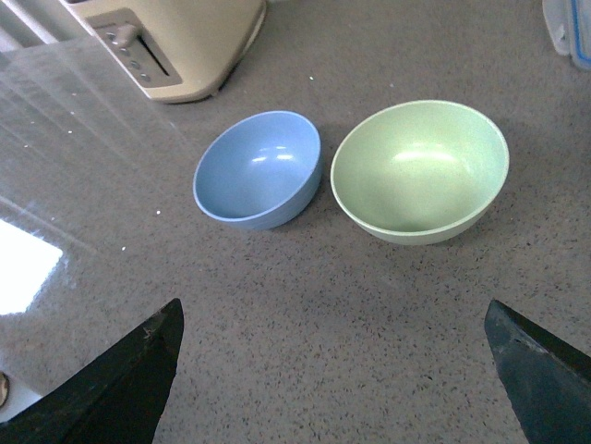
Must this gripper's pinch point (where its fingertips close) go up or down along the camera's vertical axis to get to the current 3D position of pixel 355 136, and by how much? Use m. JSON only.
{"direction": "up", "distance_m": 0.102}

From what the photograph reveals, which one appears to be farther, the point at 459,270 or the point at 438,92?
the point at 438,92

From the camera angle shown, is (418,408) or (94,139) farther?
(94,139)

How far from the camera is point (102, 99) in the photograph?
0.66 metres

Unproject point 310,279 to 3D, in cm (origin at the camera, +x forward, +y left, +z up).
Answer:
(32.7, -1.3, -4.7)

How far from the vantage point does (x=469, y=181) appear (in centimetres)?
30.5

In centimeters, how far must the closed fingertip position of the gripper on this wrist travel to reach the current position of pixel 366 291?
21.0

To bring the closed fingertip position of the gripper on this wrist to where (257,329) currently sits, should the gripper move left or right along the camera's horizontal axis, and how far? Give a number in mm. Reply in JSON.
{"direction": "left", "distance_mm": 42}

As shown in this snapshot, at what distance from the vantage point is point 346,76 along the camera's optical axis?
1.505ft

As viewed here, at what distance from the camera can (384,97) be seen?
414 mm

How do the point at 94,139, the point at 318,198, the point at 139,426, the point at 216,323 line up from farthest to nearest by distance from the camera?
the point at 94,139, the point at 318,198, the point at 216,323, the point at 139,426

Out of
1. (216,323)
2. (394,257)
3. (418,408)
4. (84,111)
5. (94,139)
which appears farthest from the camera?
(84,111)

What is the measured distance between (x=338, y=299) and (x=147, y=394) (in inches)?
9.45

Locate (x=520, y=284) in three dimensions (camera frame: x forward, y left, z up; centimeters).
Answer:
(26.3, -16.2, -4.2)

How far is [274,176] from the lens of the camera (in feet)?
1.28

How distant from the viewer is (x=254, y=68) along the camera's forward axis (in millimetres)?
544

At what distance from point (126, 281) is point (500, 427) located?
367 millimetres

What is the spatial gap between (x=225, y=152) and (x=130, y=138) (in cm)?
25.3

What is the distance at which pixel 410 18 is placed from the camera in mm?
473

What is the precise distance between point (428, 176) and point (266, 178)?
163 millimetres

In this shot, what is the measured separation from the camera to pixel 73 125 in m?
0.65

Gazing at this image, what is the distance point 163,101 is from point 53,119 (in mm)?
308

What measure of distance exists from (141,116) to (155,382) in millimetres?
584

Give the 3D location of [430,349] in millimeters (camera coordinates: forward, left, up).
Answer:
(262, -97, -88)

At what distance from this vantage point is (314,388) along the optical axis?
27.7cm

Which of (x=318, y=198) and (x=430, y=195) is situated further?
(x=318, y=198)

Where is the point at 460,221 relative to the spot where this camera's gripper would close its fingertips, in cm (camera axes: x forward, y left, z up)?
(14.4, -10.2, 2.6)
